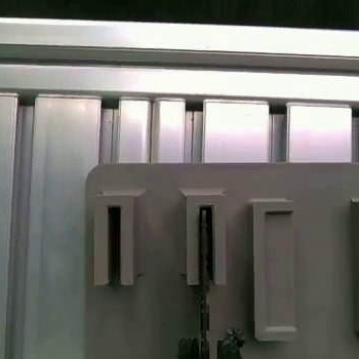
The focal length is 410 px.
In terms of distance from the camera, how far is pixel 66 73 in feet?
0.619

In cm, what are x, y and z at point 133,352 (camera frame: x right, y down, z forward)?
(-2.1, 7.7, 17.9)

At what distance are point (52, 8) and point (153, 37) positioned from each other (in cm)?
92.7

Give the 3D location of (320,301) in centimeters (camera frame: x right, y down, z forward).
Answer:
(6.3, 5.5, 18.1)

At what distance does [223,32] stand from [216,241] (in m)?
0.099

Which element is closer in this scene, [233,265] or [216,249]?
[216,249]

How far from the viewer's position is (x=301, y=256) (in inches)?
7.16

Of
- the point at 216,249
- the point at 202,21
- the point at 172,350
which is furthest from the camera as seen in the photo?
the point at 202,21

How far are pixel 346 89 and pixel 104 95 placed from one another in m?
0.114

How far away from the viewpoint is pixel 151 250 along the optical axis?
0.593 feet

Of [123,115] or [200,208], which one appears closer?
[200,208]

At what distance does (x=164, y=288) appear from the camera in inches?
7.10

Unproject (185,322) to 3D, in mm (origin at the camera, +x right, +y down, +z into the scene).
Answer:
(3, 63, 180)

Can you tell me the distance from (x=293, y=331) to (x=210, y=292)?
0.038m

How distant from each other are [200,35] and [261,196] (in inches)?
3.15

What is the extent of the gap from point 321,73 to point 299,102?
1.8 cm

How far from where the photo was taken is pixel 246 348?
178 millimetres

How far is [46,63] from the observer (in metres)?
0.190

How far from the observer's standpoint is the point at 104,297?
0.180 meters

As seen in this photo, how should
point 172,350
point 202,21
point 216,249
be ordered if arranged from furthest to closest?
point 202,21
point 172,350
point 216,249

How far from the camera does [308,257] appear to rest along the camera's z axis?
182 mm

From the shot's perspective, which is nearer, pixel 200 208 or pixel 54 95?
pixel 200 208

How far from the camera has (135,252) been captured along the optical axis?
0.544 feet
